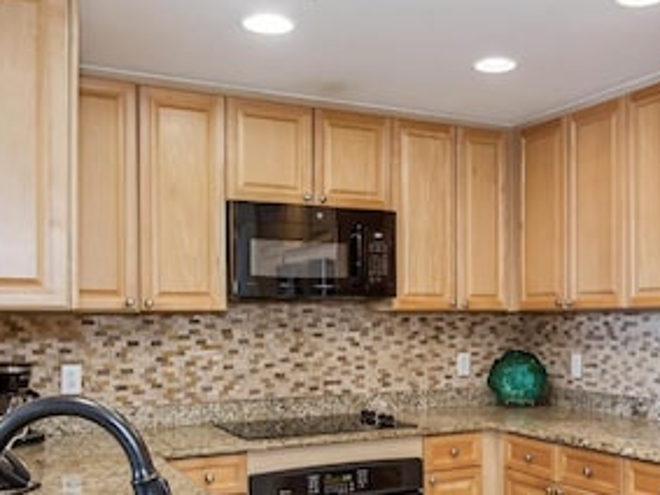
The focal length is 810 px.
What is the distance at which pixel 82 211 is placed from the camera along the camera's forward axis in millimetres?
3210

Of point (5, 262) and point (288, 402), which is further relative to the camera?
point (288, 402)

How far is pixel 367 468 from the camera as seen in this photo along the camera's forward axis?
3191 mm

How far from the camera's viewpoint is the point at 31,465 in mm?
2602

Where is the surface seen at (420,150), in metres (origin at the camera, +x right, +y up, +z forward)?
(0.43, 0.45, 3.79)

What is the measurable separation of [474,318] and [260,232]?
136 cm

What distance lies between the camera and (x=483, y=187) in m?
3.89

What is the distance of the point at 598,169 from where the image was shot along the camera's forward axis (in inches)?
133

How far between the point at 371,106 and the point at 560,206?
0.96m

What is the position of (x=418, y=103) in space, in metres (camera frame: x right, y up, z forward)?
(0.40, 0.63, 3.63)

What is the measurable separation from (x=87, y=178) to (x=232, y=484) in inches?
49.9

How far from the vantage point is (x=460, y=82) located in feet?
10.8

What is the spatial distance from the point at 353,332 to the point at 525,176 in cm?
113

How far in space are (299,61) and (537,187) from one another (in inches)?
52.6

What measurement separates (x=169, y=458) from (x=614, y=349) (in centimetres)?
204

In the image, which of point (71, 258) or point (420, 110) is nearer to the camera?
point (71, 258)

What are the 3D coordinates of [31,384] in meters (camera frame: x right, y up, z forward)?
(-1.15, -0.54, 3.33)

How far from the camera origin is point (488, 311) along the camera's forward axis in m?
4.00

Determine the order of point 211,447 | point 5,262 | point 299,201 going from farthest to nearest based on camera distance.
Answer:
point 299,201 → point 211,447 → point 5,262

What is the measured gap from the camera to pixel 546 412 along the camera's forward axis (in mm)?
3733

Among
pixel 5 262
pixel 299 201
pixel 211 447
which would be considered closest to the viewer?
pixel 5 262

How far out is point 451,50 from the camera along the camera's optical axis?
2.89 metres

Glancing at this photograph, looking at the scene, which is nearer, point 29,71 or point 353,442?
point 29,71
